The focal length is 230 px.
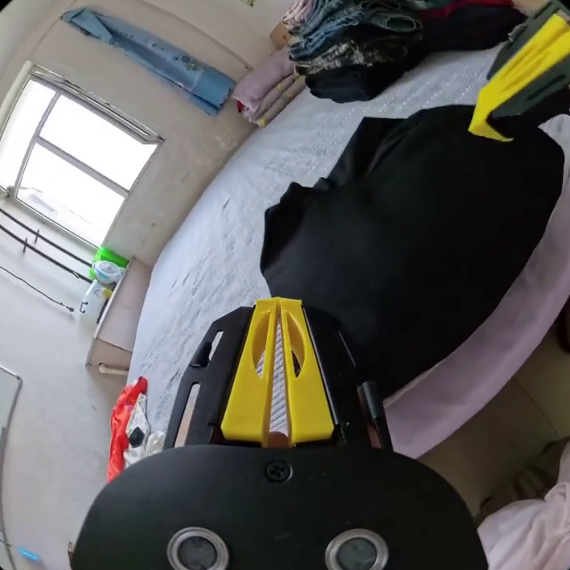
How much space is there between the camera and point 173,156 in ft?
5.80

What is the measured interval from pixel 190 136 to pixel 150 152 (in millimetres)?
443

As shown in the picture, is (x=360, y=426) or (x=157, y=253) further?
(x=157, y=253)

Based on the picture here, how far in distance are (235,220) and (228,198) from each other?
1.139 feet

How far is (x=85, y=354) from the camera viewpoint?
1.27 m

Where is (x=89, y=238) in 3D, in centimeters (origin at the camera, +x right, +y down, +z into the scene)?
(-230.6, -57.5, 204.6)

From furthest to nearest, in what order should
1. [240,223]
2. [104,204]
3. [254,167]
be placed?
[104,204]
[254,167]
[240,223]

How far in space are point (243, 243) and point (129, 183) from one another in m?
2.13

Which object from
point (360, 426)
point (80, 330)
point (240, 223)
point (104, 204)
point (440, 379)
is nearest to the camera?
point (360, 426)

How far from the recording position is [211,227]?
104.2cm

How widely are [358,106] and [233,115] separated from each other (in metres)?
1.66

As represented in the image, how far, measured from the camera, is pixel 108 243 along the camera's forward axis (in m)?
2.00

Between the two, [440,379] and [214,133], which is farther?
[214,133]

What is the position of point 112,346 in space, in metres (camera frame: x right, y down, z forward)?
(-1.217, 0.419, 1.277)

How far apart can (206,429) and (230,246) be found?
693 millimetres

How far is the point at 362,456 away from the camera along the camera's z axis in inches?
1.82

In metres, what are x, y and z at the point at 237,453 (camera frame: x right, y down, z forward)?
(-0.012, 0.043, 0.047)

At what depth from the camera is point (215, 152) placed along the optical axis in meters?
1.85

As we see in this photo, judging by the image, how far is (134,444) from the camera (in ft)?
1.48

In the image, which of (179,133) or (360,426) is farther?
(179,133)

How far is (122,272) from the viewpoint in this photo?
1906mm

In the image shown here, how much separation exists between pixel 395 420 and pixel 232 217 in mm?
844

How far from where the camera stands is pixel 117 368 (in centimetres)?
135.9
